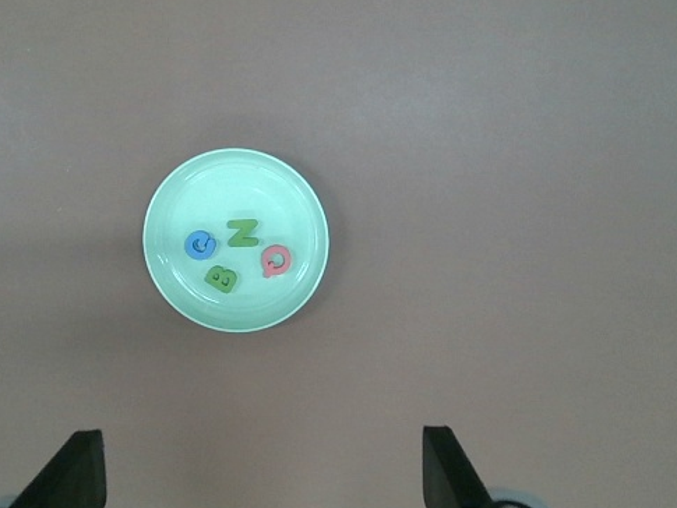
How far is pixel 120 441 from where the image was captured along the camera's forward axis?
2.063 feet

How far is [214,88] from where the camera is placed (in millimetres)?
563

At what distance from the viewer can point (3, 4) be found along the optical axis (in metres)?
0.536

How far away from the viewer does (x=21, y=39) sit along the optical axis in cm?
54.3

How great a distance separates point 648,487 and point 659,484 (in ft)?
0.044

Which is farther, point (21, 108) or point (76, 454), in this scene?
point (21, 108)

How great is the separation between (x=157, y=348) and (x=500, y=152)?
0.440 metres

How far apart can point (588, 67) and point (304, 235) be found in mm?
347

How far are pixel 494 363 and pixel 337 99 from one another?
1.133ft

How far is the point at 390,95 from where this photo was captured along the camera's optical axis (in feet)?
1.883

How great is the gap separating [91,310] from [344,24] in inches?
16.58

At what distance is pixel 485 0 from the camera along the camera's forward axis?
0.561m

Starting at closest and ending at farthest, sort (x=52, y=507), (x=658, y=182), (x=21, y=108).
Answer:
(x=52, y=507) < (x=21, y=108) < (x=658, y=182)

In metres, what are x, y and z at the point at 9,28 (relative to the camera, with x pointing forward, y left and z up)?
(0.540, 0.350, 0.240)

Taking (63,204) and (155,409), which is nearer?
(63,204)

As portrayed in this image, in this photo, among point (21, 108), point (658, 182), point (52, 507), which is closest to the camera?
point (52, 507)

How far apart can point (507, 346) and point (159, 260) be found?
40.2 centimetres

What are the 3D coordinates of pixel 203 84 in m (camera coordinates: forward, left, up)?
(0.561, 0.144, 0.181)

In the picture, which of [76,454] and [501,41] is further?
[501,41]

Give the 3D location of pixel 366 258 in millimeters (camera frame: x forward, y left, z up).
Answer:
(604, -30, -5)

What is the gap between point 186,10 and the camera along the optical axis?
21.54 inches

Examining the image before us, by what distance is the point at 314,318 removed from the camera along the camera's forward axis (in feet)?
2.012

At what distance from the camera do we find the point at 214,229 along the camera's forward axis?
0.587 m
